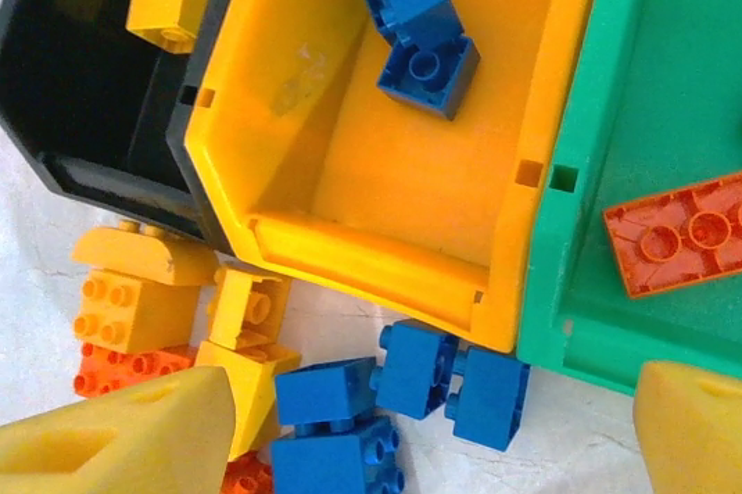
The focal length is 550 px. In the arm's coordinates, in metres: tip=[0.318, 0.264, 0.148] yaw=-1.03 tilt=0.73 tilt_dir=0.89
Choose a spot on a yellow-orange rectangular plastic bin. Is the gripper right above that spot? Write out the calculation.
Yellow-orange rectangular plastic bin: at (362, 249)
Where the gripper would land: (515, 350)
Error right in the image ≈ -0.052 m
Error up in the image ≈ 0.035 m
Image right, in the arm's axes = (cos(yaw), sin(yaw)) = (cos(-1.03), sin(-1.03)) = (0.515, -0.857)
Image up, in the arm's axes = (-sin(yaw), cos(yaw)) = (0.857, 0.515)
Move = error right × image right + error up × image up = -0.052 × (0.515, -0.857) + 0.035 × (0.857, 0.515) = (0.003, 0.063) m
Target = tip + move = (0.318, 0.264) + (0.003, 0.063) = (0.321, 0.327) m
Length of the move = √(0.003² + 0.063²) = 0.063 m
Lined up (within 0.02 m)? 0.063 ≥ 0.02, so no
